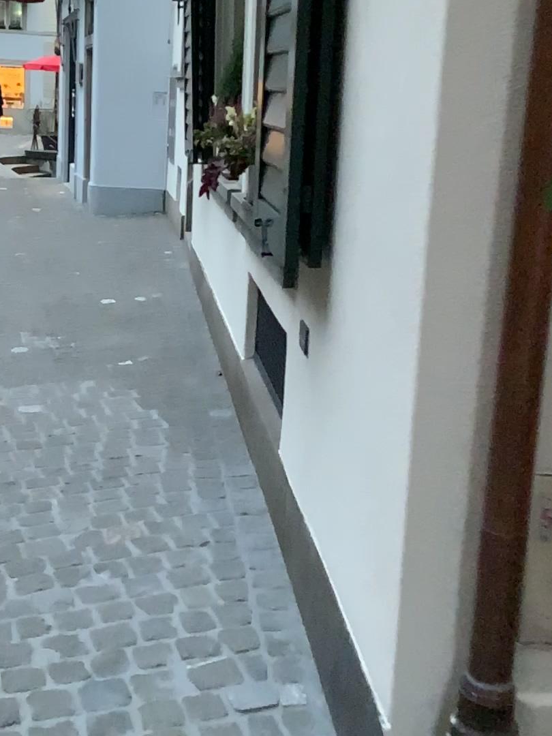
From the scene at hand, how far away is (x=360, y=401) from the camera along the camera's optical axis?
2.11m

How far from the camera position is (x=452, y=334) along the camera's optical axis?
1.69m

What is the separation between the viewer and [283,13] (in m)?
2.40

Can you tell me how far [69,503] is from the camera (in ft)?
11.0

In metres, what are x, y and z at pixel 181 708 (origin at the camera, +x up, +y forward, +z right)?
(-0.70, 2.32, -0.19)

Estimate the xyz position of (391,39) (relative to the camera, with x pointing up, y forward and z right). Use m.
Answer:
(0.61, 1.96, 0.21)

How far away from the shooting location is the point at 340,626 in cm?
218

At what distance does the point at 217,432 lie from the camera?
13.2 ft

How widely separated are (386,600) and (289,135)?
3.39ft

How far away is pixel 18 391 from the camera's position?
14.6 ft

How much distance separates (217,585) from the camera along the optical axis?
2.87 meters

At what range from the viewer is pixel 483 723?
5.73 feet

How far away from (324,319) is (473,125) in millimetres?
940

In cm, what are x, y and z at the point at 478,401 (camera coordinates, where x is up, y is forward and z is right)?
(-5, 170, 32)

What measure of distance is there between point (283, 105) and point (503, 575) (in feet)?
3.91
